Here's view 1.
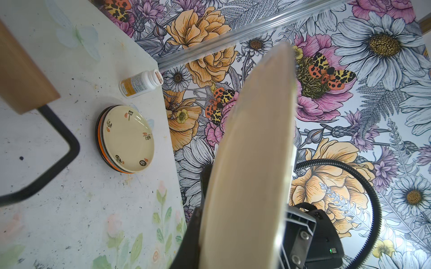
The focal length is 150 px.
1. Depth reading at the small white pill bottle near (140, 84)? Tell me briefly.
Roughly 0.392 metres from the viewpoint.
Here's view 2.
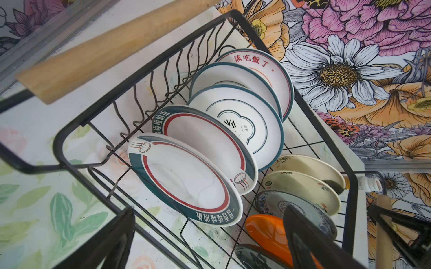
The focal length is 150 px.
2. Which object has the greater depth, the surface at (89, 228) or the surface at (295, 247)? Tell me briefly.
The surface at (89, 228), I'd say.
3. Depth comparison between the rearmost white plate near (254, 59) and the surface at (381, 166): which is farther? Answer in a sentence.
The more distant is the surface at (381, 166).
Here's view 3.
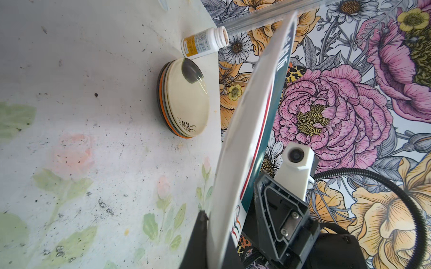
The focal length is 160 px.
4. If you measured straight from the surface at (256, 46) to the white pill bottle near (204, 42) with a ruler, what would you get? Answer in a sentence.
They're about 0.338 metres apart.
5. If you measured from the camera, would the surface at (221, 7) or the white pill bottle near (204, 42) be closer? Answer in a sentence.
The white pill bottle near (204, 42) is in front.
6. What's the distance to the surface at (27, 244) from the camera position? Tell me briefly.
Depth: 0.145 metres.
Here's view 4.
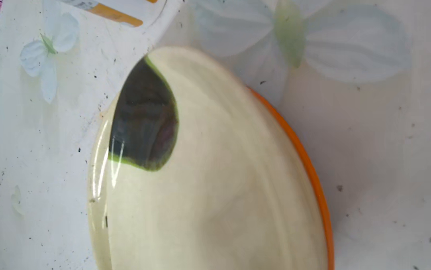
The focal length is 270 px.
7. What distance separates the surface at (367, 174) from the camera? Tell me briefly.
Roughly 0.111 metres.
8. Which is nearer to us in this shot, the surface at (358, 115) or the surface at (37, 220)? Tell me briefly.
Should be the surface at (358, 115).
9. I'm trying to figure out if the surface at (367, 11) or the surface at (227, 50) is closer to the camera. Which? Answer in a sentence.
It's the surface at (367, 11).
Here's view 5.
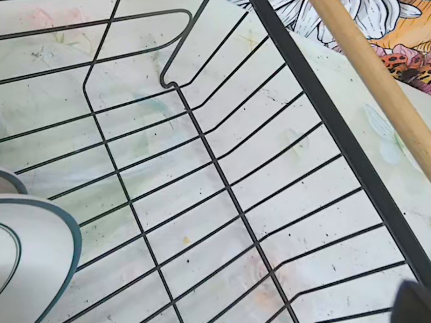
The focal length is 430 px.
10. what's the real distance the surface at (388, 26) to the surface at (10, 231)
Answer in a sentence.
My estimate is 0.570 metres.
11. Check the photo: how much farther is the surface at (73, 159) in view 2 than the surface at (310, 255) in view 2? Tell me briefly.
0.155 metres, approximately.
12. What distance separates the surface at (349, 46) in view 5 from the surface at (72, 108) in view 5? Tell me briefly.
About 0.244 metres.
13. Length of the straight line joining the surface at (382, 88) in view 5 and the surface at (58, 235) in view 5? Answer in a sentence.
They're about 0.229 metres apart.
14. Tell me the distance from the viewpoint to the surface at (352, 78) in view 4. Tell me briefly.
Around 0.114 metres.
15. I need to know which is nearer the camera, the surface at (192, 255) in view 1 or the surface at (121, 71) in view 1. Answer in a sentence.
The surface at (192, 255) in view 1 is nearer the lens.
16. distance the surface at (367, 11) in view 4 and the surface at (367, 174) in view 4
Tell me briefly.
Roughly 0.063 metres in a straight line.
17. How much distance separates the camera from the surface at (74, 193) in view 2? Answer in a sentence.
It's 0.227 metres away.
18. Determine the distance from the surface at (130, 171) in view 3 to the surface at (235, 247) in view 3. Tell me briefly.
Around 0.222 metres, point to point.
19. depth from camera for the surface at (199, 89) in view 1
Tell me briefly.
Close to 0.677 metres.
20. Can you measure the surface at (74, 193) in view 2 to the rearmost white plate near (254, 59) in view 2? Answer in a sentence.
The distance is about 0.359 metres.
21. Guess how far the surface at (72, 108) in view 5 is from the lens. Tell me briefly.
About 0.389 metres.
